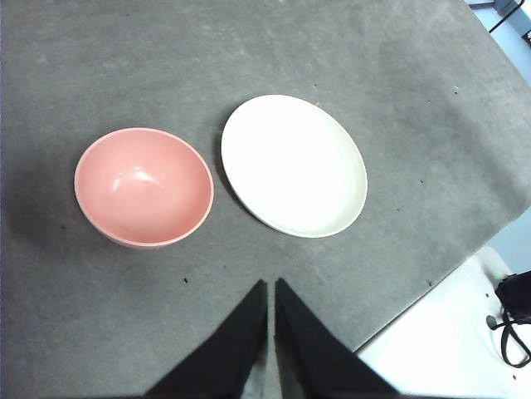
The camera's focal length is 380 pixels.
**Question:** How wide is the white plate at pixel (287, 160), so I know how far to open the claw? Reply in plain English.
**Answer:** I'd estimate 200 millimeters.

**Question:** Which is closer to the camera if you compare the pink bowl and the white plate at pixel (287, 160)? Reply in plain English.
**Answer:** The nearer one is the pink bowl.

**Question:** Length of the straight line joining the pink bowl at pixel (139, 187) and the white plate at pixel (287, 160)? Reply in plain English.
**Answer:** Somewhere around 188 millimeters.

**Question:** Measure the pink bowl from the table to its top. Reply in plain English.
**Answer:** Its top is 46 millimeters up.

